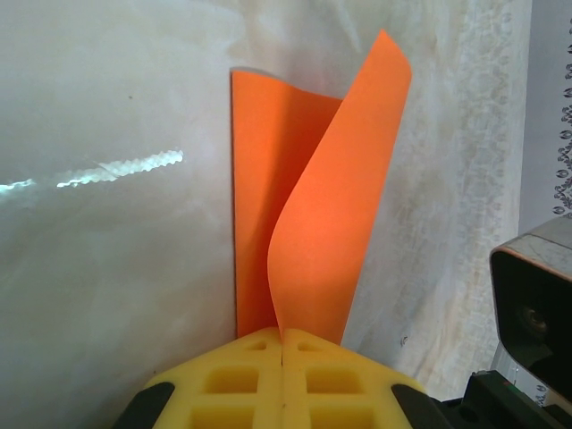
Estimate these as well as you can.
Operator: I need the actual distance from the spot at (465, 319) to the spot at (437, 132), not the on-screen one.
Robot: 180 mm
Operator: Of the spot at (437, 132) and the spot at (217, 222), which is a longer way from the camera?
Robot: The spot at (437, 132)
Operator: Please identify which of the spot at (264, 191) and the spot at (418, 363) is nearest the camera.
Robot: The spot at (264, 191)
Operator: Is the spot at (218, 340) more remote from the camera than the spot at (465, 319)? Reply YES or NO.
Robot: NO
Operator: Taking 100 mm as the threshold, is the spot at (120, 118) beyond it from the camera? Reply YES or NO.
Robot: NO
